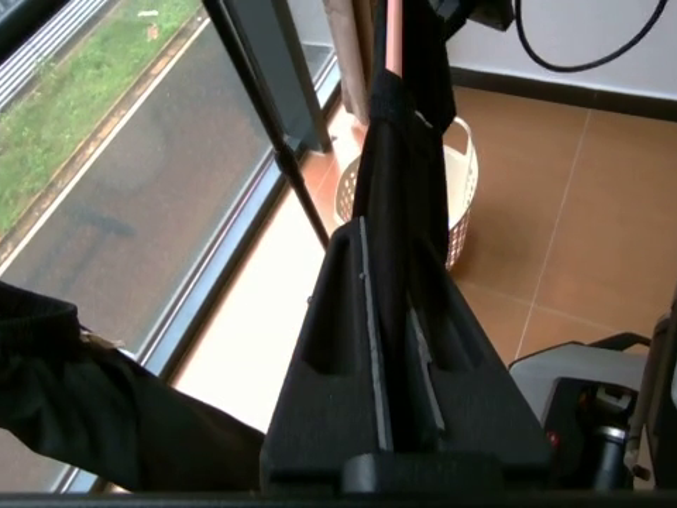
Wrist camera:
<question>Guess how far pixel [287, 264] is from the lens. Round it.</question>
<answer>Depth: 161 centimetres.</answer>
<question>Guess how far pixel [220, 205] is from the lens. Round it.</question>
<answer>Depth: 164 centimetres.</answer>
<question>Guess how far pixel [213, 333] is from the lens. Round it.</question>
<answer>Depth: 155 centimetres.</answer>
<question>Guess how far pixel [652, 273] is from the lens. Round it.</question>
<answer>Depth: 130 centimetres.</answer>
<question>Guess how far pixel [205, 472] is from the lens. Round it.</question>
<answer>Depth: 45 centimetres.</answer>
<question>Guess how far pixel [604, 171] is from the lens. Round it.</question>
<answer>Depth: 149 centimetres.</answer>
